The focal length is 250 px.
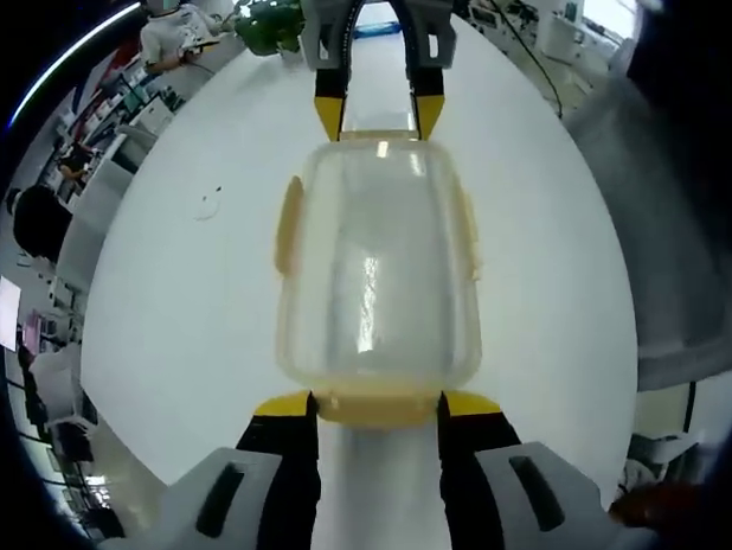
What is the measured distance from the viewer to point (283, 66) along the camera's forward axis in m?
0.530

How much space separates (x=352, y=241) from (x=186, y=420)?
0.311 m

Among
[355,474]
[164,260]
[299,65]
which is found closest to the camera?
[355,474]

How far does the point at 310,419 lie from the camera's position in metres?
0.085

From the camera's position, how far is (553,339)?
0.185 meters

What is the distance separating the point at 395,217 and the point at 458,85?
0.363 meters

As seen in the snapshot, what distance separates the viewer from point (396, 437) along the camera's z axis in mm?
186

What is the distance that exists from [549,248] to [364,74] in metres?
0.480

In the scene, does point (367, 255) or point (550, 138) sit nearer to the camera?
point (367, 255)

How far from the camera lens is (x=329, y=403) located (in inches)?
4.17

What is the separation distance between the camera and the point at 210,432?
0.700ft

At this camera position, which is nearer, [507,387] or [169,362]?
[507,387]

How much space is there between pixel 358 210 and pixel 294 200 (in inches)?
2.72

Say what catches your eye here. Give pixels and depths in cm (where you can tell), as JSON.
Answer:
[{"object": "yellow latch", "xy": [373, 408], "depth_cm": 10.6}, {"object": "clear box", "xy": [377, 275]}, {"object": "round white desk", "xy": [178, 299], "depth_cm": 28.7}]

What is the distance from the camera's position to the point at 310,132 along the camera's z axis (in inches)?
13.69

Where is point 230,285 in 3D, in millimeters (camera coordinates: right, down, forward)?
(-165, 12, 274)

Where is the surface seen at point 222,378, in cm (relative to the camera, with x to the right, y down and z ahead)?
(-16.4, 11.7, 23.4)

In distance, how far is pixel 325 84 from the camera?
13.9 cm
